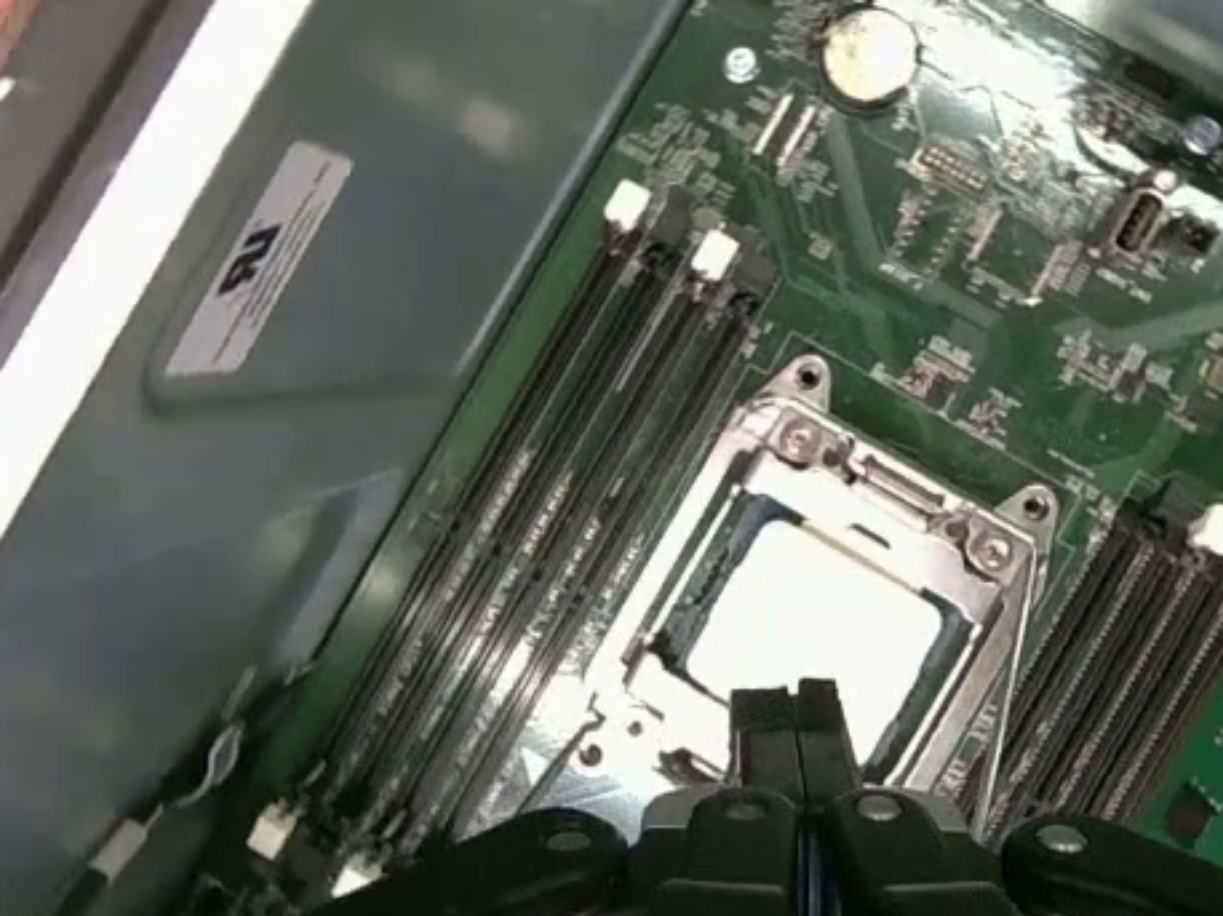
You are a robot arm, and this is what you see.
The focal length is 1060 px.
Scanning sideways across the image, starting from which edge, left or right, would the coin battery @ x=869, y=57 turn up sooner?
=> Right.
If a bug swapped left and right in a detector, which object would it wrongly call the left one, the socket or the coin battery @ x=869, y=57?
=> The coin battery.
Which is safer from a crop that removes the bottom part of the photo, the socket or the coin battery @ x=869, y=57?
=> The coin battery.
